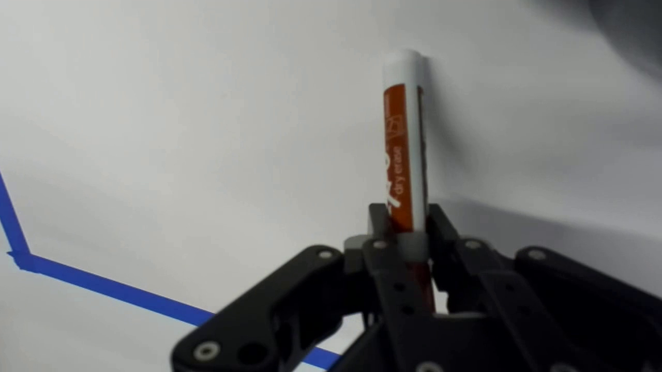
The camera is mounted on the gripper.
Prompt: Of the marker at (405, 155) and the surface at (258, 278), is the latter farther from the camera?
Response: yes

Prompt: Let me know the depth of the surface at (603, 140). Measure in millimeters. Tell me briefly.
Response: About 169 millimetres from the camera.

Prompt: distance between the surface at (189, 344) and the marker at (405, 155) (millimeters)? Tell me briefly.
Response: Just about 104 millimetres.

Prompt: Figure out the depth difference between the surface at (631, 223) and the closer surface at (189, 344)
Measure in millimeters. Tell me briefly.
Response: Roughly 98 millimetres farther from the camera.

